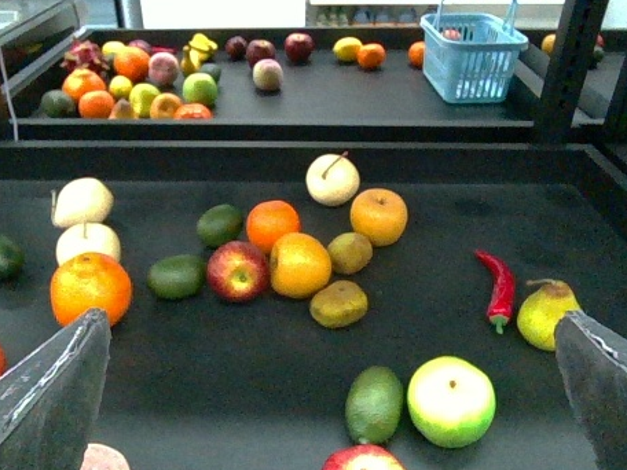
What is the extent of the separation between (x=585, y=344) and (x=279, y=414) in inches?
20.58

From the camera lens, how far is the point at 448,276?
779 mm

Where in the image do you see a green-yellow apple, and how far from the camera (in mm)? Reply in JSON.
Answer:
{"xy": [451, 400], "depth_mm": 532}

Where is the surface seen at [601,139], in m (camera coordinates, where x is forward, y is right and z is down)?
(1.048, 0.542, -0.181)

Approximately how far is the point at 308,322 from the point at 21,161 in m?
0.626

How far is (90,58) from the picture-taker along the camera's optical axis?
4.510ft

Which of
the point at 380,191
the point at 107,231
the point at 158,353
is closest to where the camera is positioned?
the point at 158,353

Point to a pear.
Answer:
(549, 314)

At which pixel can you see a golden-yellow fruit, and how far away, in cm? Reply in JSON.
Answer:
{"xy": [300, 264], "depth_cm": 70.1}

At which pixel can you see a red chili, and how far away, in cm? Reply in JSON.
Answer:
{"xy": [499, 282], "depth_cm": 74.0}

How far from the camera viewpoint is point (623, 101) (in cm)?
100.1

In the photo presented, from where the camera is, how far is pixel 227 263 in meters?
0.689

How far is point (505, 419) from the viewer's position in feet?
1.924

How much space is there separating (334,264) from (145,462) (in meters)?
0.355

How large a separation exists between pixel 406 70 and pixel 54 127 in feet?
3.214

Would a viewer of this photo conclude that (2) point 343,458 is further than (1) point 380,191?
No

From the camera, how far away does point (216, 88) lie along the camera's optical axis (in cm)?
130.4

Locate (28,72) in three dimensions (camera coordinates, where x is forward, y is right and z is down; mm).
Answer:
(1264, -690, -394)

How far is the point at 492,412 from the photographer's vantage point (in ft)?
1.769

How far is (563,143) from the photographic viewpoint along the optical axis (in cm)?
102.6

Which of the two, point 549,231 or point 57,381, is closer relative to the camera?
point 57,381
